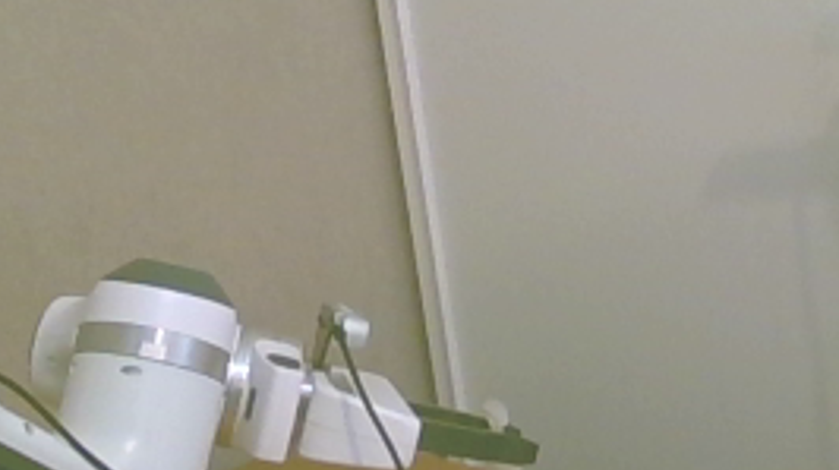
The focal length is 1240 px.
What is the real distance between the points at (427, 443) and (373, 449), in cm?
7.2
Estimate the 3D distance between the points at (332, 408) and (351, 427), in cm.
1.7
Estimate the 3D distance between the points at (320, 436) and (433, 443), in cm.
9.8
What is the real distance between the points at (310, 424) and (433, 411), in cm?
14.9
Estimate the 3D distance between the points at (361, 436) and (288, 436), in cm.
4.8
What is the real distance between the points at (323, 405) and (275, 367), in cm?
4.4
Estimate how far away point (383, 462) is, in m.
0.809
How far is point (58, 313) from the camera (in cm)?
82.6
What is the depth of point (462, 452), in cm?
88.3
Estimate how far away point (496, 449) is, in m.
0.892
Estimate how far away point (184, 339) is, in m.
0.753
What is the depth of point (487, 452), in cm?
89.0
